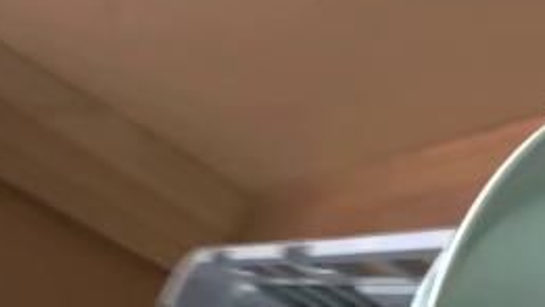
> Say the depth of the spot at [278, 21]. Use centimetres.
~45.5 centimetres
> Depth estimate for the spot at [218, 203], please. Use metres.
~0.737 metres
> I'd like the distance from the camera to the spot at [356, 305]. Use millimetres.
~445 millimetres
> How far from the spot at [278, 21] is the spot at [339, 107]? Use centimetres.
~9.8 centimetres
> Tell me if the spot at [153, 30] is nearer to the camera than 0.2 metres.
No
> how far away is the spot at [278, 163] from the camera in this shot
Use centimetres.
~65.9 centimetres
